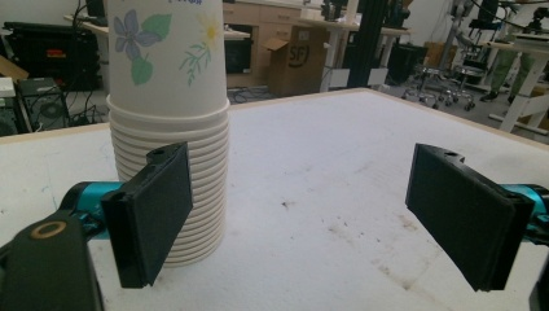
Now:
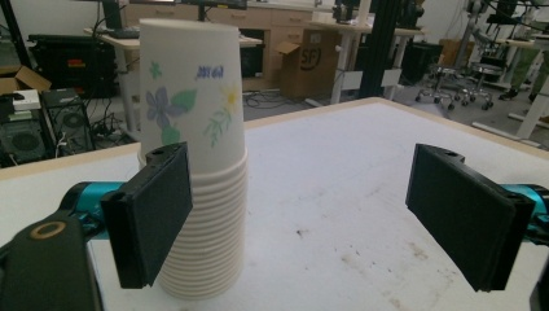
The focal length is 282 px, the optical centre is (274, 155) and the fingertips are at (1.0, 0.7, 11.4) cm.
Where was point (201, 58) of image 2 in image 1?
out of view
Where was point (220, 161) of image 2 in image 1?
[198, 104]
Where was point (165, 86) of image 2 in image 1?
[135, 8]
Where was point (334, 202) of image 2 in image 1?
[322, 177]
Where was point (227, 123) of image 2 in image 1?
[206, 61]
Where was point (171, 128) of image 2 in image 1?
[142, 60]
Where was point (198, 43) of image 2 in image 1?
out of view
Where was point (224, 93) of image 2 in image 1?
[203, 25]
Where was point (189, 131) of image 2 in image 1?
[163, 64]
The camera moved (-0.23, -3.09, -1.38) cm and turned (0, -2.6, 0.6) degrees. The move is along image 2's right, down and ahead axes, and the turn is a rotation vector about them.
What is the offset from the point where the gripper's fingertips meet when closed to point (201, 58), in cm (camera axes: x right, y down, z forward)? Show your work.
In image 1: out of view, so can't triangulate
Estimated depth: about 14.0 cm
Right of the camera = (x - centre x) * depth / focal length = (201 - 274) * 14.0 / 282 = -3.6 cm
Down from the camera = (y - centre y) * depth / focal length = (58 - 155) * 14.0 / 282 = -4.8 cm
From the fingertips = (right, down, depth) - fingertips = (-3.6, -4.8, 14.0) - (1.0, 0.7, 11.4) = (-4.6, -5.5, 2.6) cm
Between the fingers? no
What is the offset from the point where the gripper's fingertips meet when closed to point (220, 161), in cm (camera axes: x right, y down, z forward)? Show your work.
In image 1: (198, 104)
Lens distortion: small
Corrected for the turn = (198, 104) rotated by (0, 2.6, -0.6) degrees = (211, 105)
Disparity in y = 105 - 161 = -56 px
Pixels from centre = 105 - 155 = -50 px
Depth = (focal length * move down - pixels from centre * move ahead) / disparity = (282 * (-3.09) - (-50) * (-1.38)) / (-56) = (-871.38 - 69) / (-56) = -940.38 / (-56) = 16.8 cm
Right of the camera = (x - centre x) * depth / focal length = (220 - 274) * 16.8 / 282 = -3.2 cm
Down from the camera = (y - centre y) * depth / focal length = (161 - 155) * 16.8 / 282 = 0.4 cm
From the fingertips = (right, down, depth) - fingertips = (-3.2, 0.4, 16.8) - (1.0, 0.7, 11.4) = (-4.2, -0.3, 5.4) cm
Between the fingers? no
